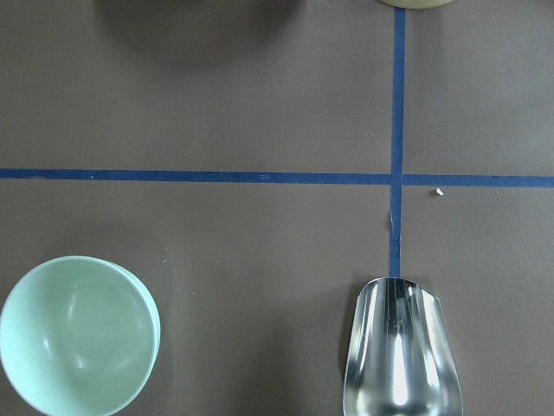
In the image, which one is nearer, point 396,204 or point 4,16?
point 396,204

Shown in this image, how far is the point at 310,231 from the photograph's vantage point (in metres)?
0.372

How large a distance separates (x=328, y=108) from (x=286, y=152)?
5.7cm

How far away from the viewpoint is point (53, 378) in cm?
35.6

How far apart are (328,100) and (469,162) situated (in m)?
0.140

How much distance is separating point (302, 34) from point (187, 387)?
0.349 meters

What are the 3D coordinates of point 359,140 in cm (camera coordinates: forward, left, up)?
(37.0, -7.5, 6.1)

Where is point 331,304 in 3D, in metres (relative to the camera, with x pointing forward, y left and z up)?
(0.369, -0.050, -0.090)

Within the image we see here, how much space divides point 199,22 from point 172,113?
0.293 ft

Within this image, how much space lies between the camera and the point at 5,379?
0.391 meters

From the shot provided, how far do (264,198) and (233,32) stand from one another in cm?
15.9

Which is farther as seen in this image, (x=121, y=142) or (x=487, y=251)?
(x=121, y=142)

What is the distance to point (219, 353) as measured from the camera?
0.376 m

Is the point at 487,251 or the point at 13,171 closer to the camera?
the point at 487,251

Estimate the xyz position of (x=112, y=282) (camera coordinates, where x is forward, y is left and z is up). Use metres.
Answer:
(0.374, 0.155, -0.070)

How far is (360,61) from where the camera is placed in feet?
1.215

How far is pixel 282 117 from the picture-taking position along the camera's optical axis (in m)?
0.375

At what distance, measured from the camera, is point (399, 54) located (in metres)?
0.368

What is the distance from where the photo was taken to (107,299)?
0.378 meters

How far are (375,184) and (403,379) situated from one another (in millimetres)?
170

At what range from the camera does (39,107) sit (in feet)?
1.281
